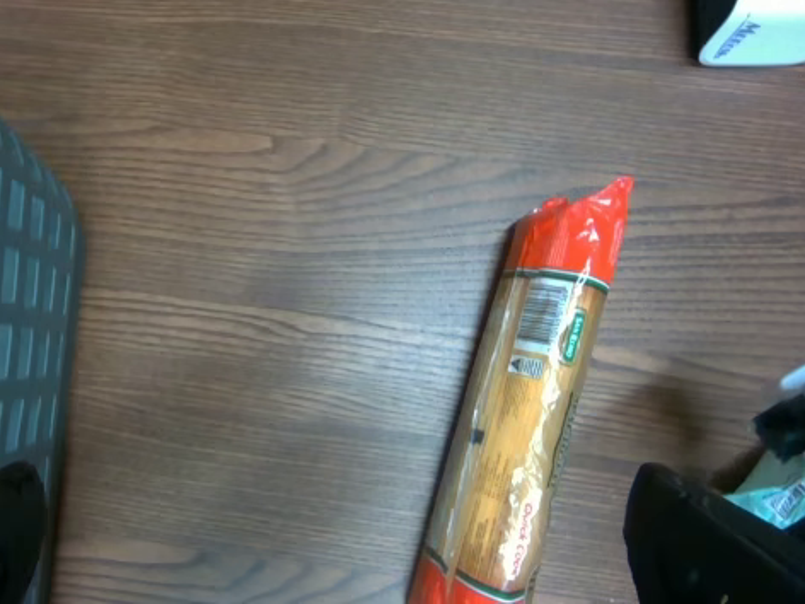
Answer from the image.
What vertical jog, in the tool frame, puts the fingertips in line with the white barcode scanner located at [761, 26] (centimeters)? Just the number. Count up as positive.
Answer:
7.4
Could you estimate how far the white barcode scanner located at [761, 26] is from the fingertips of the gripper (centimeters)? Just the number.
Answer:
43.5
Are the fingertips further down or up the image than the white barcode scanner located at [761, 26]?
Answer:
down
